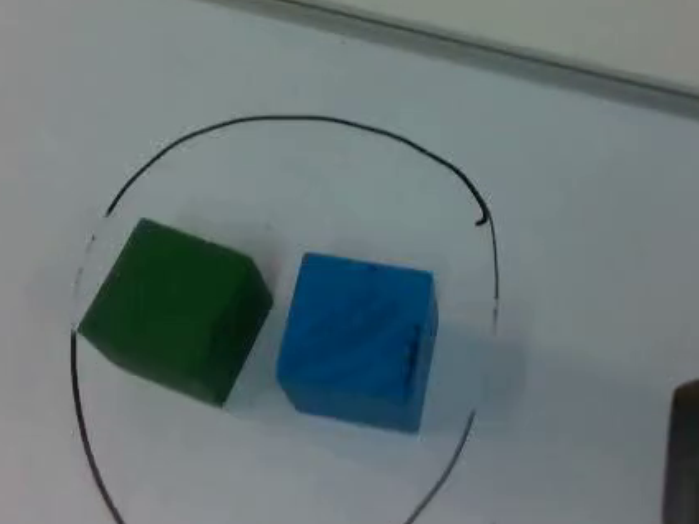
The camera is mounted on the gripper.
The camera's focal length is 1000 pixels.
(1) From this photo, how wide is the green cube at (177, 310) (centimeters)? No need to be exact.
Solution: 6
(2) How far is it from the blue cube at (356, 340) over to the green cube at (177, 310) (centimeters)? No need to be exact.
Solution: 7
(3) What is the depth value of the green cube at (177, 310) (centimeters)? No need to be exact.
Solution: 37
